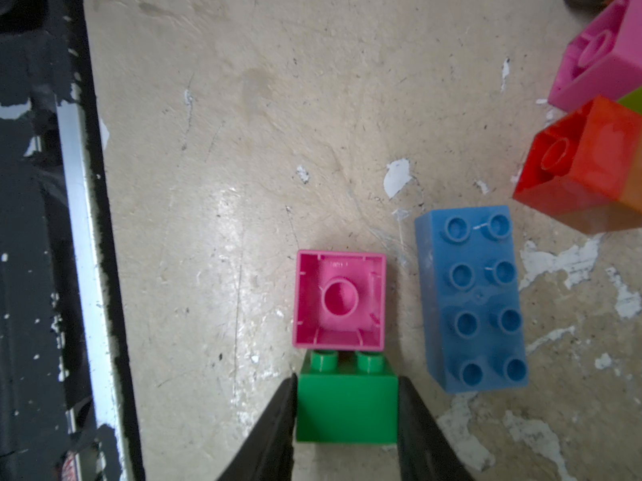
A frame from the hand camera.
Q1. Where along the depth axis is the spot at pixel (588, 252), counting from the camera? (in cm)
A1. 11.4 cm

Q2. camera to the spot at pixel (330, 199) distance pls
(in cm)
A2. 12.1 cm

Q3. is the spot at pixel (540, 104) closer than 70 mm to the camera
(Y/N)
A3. N

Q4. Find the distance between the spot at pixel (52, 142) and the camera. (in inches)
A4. 5.0 in

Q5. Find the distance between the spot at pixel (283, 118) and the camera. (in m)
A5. 0.125 m

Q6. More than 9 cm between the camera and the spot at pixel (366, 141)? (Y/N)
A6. Y

